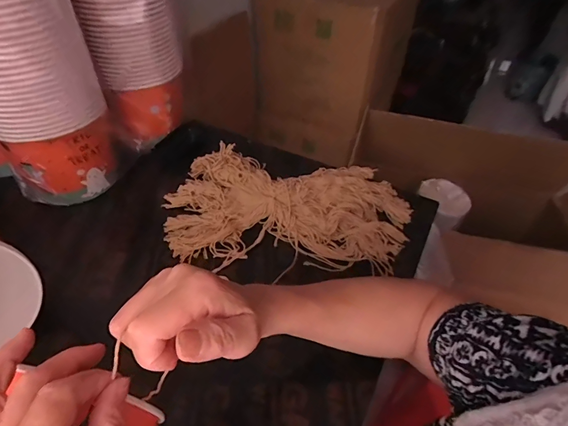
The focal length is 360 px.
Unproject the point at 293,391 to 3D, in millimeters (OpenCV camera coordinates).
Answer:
(11, 192, 387)

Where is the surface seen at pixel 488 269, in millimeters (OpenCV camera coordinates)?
(456, 125, 800)

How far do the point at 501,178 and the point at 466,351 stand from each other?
3.433ft

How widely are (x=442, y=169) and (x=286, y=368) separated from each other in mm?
1038

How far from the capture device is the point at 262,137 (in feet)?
5.16

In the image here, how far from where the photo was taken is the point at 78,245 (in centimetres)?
51.5

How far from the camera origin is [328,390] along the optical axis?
0.39m

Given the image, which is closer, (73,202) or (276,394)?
(276,394)

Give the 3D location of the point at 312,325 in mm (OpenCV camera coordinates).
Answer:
(26, 100, 319)

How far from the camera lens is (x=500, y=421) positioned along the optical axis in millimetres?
240

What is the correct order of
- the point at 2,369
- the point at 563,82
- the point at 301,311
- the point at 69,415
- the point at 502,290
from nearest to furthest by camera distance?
the point at 69,415 → the point at 2,369 → the point at 301,311 → the point at 502,290 → the point at 563,82

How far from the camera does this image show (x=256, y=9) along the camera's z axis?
1.38m

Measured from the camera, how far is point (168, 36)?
577mm

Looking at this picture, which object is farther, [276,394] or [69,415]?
[276,394]

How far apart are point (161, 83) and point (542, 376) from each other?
62.4cm

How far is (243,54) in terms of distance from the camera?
1.32 metres

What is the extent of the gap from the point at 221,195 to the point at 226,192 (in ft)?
0.05

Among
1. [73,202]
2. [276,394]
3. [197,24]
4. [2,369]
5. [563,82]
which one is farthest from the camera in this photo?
[563,82]

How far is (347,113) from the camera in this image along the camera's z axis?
1.40 metres

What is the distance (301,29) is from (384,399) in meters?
1.23

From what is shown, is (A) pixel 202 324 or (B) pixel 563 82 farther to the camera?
(B) pixel 563 82

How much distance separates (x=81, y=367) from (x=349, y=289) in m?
0.23

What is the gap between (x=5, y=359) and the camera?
22.2 cm
